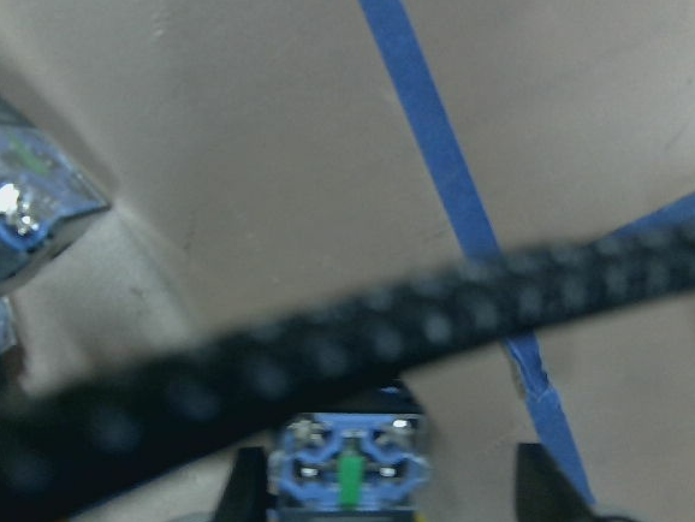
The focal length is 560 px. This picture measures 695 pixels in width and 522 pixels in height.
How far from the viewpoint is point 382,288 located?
153 millimetres

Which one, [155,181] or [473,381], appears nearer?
[155,181]

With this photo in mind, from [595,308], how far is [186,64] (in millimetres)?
130

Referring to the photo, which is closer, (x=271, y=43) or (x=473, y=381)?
(x=271, y=43)

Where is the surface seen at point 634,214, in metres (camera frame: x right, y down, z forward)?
(0.082, -0.013, 0.159)

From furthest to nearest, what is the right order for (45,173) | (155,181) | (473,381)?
(473,381) > (155,181) > (45,173)

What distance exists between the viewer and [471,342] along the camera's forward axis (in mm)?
159

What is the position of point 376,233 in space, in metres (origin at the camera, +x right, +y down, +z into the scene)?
(0.008, -0.007, 0.151)

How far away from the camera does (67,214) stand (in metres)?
0.118

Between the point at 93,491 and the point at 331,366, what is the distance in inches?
2.74

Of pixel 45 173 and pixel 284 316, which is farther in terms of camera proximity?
pixel 284 316

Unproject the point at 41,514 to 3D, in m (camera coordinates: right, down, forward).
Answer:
(-0.075, 0.062, 0.135)

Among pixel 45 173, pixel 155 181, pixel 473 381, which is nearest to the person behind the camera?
pixel 45 173

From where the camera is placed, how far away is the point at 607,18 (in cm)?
14.9

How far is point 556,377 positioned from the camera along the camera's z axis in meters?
0.164

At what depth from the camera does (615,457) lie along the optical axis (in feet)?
0.563

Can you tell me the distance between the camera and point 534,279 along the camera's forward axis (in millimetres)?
158

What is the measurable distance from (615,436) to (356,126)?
4.80 inches

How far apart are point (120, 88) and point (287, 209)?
0.164 ft

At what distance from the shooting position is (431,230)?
0.152 meters

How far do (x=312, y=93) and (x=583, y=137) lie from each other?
7.5 centimetres

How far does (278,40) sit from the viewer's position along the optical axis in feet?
0.458

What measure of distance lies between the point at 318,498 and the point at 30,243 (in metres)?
0.084
